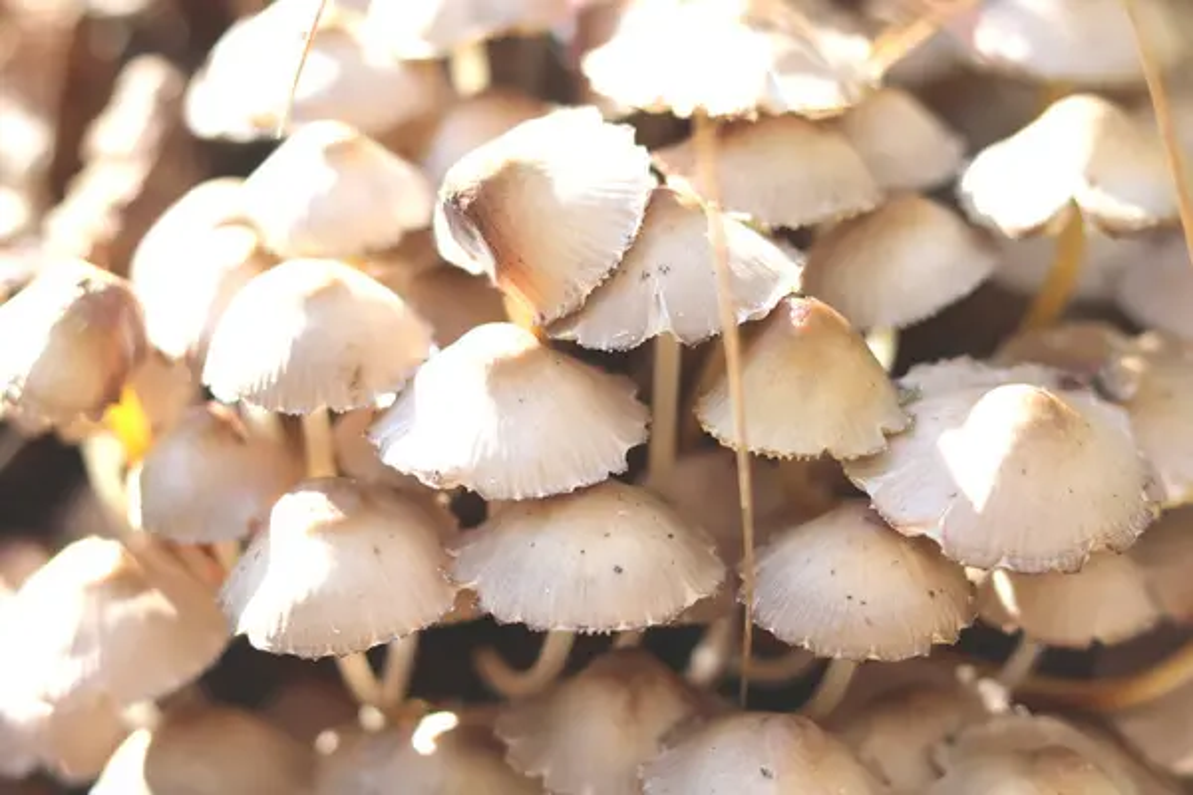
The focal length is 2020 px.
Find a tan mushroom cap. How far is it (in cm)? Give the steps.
Pixel: (1009, 470)
Opposite edges: (850, 462), (1152, 493)
Span in the image = √((1152 - 850)² + (493 - 462)²) = 304 px
True span ≈ 2.8 cm
Depth = focal length × true span / span in the image = 2020 × 2.8 / 304 = 18.6 cm
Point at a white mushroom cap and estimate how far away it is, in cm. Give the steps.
Pixel: (510, 418)
Opposite edges: (378, 420), (645, 420)
Span in the image = 645 - 378 = 267 px
True span ≈ 2.5 cm
Depth = focal length × true span / span in the image = 2020 × 2.5 / 267 = 18.9 cm
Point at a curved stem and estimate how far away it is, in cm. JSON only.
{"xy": [531, 674], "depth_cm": 21.6}
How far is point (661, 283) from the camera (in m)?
0.190
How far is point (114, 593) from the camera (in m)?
0.200
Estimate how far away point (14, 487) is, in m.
0.261
